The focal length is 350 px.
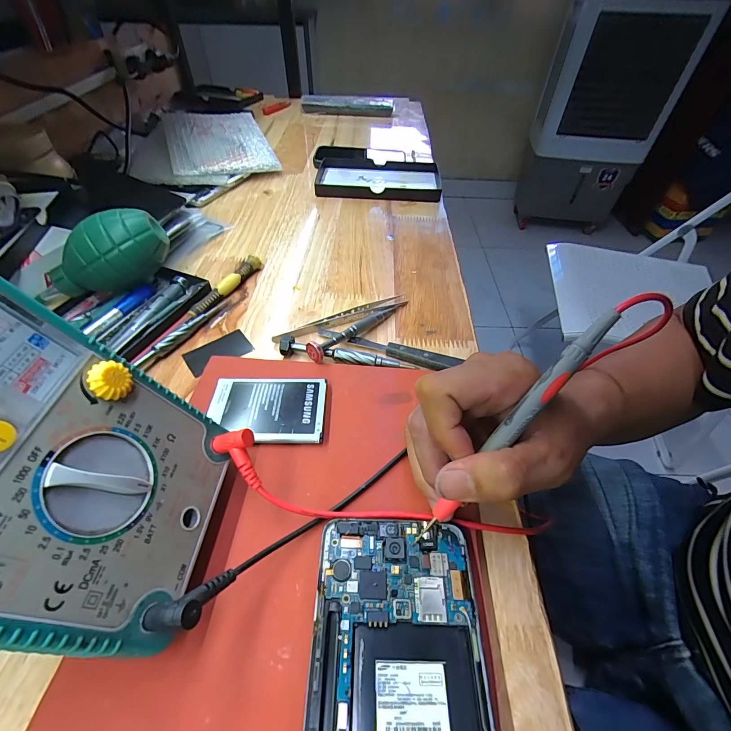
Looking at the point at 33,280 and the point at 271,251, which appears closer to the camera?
the point at 33,280

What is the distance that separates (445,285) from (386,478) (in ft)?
0.741

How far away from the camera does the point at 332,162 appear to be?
561mm

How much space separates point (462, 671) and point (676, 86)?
7.753 feet

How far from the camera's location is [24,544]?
0.388ft

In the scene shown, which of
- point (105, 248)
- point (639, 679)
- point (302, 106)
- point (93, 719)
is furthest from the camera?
point (302, 106)

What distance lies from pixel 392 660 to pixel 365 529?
0.185 ft

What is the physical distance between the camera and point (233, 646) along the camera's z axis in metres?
0.164

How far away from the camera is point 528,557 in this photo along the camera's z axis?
19.8 cm

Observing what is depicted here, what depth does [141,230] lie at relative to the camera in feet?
0.950

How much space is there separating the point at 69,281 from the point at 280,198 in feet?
0.937

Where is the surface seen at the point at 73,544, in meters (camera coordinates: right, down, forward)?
(-0.107, 0.066, 0.129)

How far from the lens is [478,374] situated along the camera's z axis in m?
0.167

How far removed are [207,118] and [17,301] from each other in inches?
24.56

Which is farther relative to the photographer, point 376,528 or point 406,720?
point 376,528

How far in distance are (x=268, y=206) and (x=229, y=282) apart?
0.191 meters

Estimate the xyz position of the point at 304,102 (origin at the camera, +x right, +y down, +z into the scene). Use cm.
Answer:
(-13.5, -58.4, 78.4)

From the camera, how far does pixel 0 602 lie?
110 millimetres

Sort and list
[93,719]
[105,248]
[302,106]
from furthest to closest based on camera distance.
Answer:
[302,106], [105,248], [93,719]

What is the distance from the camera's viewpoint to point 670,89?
60.44 inches

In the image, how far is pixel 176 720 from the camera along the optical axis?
146 mm

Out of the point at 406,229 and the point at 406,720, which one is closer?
the point at 406,720

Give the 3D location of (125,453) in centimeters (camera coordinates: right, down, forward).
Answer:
(-10.6, 3.9, 15.6)
